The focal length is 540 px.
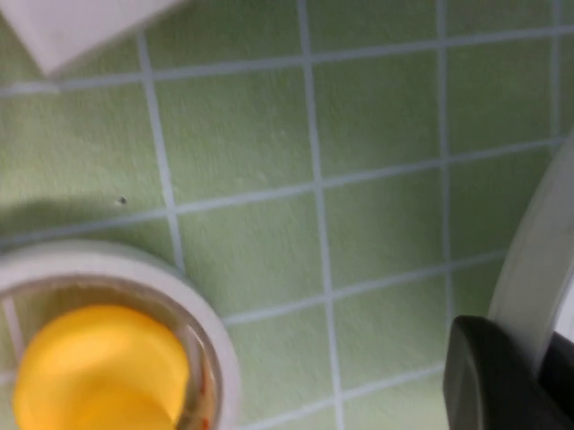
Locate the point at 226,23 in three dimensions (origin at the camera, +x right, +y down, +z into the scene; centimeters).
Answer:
(-2.0, -6.8, 18.6)

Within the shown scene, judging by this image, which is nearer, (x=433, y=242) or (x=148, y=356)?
(x=148, y=356)

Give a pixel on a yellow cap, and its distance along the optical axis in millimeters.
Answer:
[100,367], 172 millimeters

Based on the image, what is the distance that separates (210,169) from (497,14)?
5.03 inches

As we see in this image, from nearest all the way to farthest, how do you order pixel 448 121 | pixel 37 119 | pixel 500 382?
pixel 500 382 < pixel 37 119 < pixel 448 121

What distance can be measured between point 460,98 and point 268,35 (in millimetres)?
81

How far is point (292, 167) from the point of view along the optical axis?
0.659 feet

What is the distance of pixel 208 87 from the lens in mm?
189

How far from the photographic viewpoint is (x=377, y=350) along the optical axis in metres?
0.23

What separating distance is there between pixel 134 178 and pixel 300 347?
0.10 meters

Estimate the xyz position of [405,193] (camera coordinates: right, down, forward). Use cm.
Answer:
(4.9, -1.2, 21.8)

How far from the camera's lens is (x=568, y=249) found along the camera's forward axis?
94 mm

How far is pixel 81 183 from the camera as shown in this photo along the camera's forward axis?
0.593 feet

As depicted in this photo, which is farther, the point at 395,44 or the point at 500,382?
the point at 395,44

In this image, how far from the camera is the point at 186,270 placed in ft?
0.65

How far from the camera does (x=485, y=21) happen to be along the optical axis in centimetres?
21.3

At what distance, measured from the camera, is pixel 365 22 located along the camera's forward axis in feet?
0.65

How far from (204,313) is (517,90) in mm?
155
